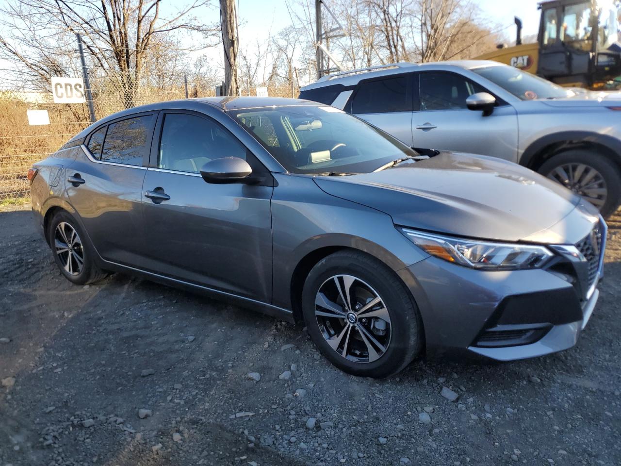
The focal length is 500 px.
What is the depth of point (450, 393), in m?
2.672
